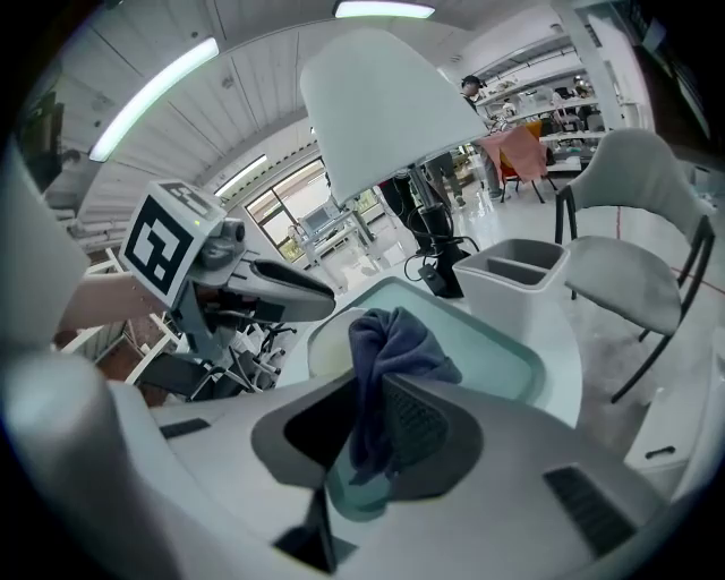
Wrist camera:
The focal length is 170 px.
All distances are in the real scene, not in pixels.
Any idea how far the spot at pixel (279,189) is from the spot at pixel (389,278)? Roughly 463.1 cm
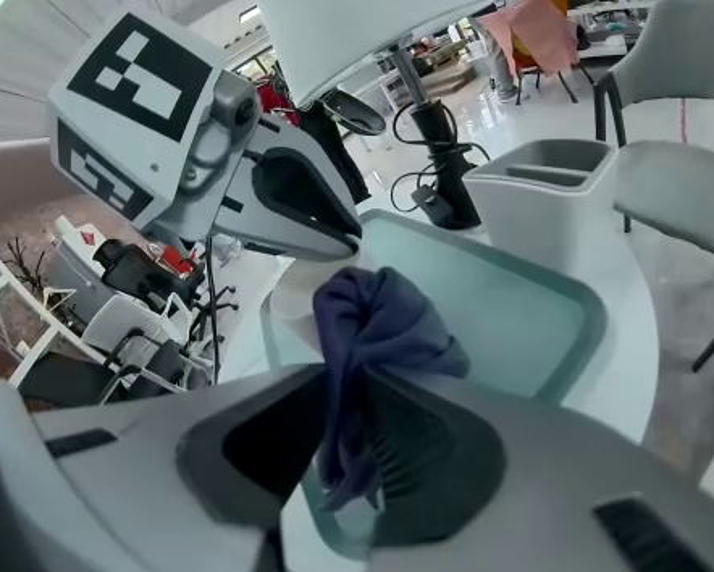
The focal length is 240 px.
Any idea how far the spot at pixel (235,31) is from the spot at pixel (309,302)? Roughly 463.7 cm
